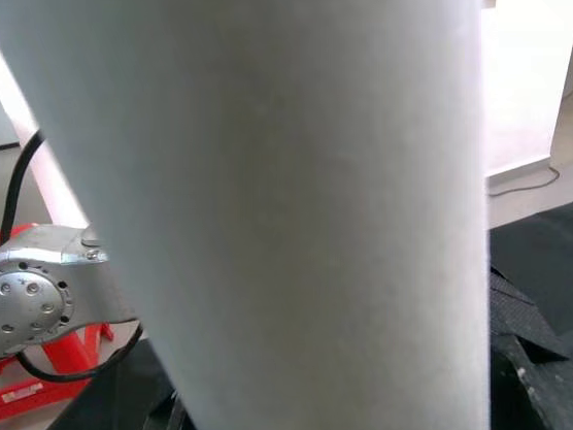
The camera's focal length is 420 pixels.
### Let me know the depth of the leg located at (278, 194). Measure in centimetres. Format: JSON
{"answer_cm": 5}

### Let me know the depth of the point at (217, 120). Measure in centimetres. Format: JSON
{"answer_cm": 4}

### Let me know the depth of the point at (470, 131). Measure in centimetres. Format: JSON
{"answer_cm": 5}

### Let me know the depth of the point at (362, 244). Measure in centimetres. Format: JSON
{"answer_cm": 5}

